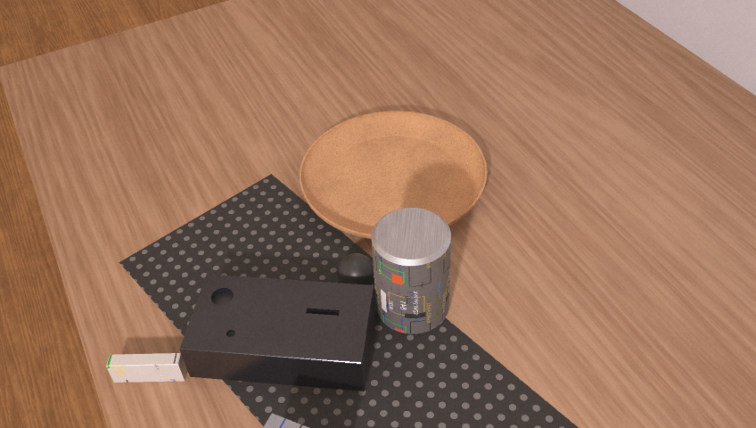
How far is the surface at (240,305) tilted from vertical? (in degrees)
~90°
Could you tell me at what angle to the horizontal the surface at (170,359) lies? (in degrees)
~2°
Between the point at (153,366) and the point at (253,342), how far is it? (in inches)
~3.9 inches
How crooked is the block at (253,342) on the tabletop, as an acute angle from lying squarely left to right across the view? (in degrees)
~7°
